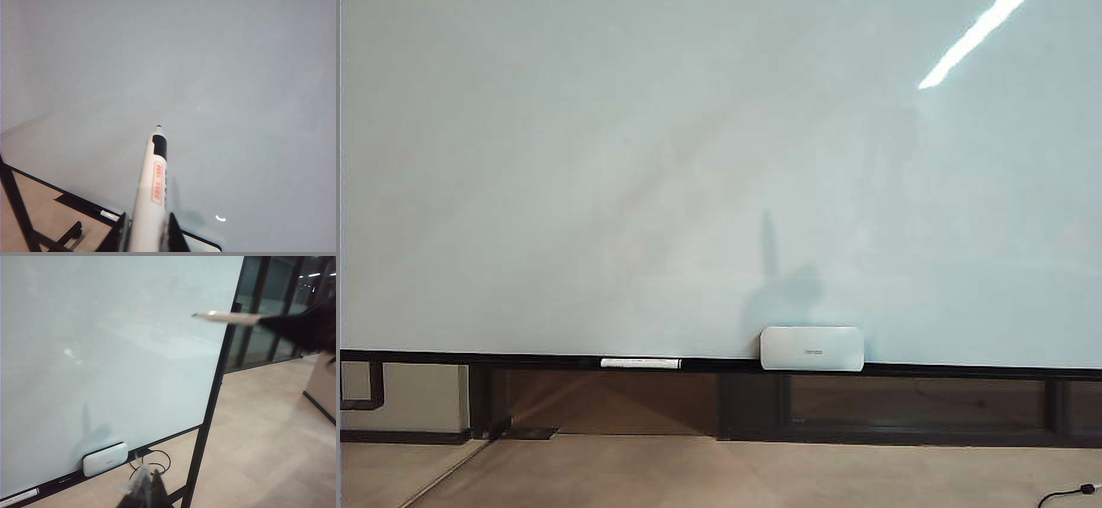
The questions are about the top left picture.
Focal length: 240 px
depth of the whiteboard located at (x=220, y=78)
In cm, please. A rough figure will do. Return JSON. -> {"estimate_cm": 38}
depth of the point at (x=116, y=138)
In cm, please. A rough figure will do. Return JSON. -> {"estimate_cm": 55}
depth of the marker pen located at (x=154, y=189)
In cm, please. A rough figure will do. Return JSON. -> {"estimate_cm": 11}
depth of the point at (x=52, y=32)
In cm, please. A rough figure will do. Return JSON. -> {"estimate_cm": 49}
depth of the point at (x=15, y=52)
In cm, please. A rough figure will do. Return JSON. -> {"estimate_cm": 58}
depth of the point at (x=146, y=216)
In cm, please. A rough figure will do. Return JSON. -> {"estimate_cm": 9}
